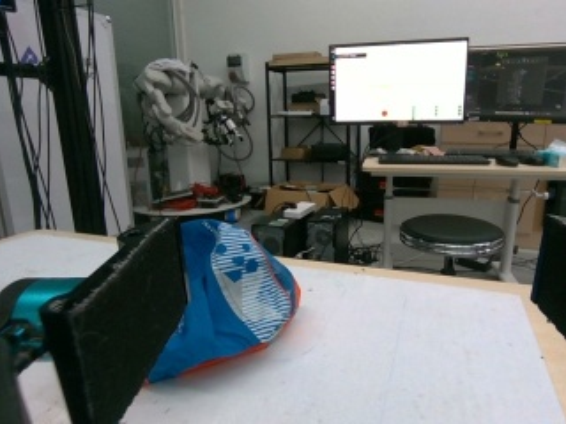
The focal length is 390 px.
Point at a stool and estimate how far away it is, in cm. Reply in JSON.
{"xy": [451, 234], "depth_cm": 116.9}
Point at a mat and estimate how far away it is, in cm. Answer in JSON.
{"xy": [404, 352], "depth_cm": 34.6}
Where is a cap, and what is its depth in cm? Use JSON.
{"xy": [227, 292], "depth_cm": 32.6}
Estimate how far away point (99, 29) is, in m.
2.053
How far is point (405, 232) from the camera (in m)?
1.222
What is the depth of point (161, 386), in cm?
30.2
